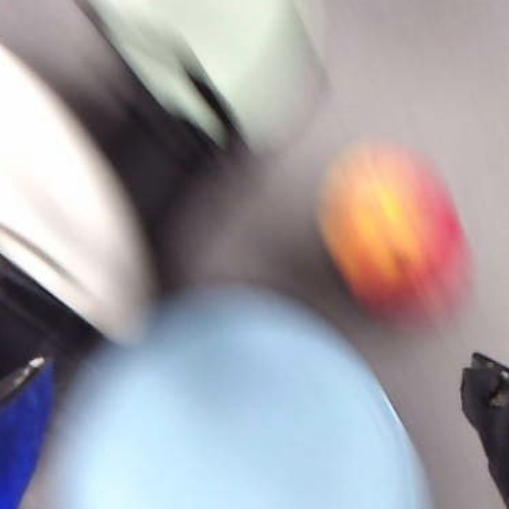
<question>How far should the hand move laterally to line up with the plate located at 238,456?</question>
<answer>1.3 centimetres to the left</answer>
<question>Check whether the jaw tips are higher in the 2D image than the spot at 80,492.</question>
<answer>yes</answer>
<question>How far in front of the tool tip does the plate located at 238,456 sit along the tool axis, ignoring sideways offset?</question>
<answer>17.8 centimetres</answer>
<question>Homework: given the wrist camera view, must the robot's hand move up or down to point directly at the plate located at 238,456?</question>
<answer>down</answer>
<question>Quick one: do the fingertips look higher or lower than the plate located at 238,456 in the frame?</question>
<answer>higher</answer>
